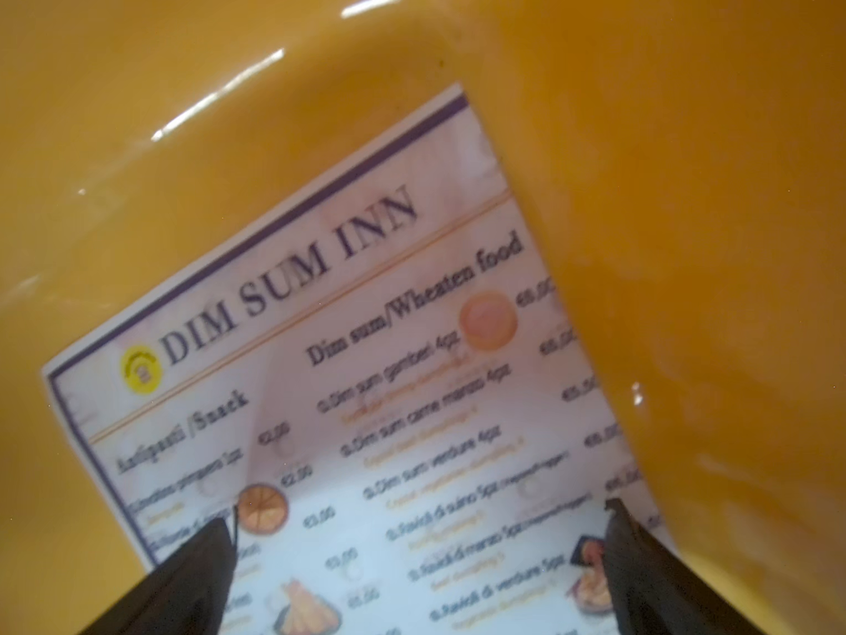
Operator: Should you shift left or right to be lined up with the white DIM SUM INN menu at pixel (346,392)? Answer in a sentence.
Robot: Measured against the claw, the white DIM SUM INN menu at pixel (346,392) lies left.
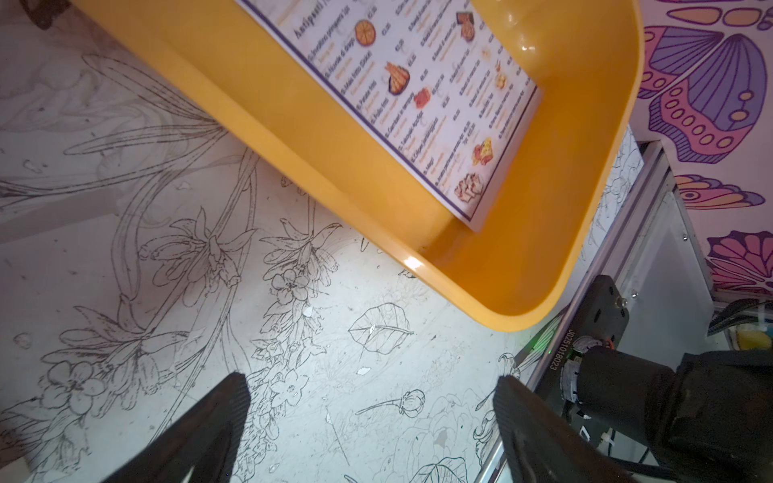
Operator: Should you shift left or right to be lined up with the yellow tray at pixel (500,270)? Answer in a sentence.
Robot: Measured against the claw, the yellow tray at pixel (500,270) lies right.
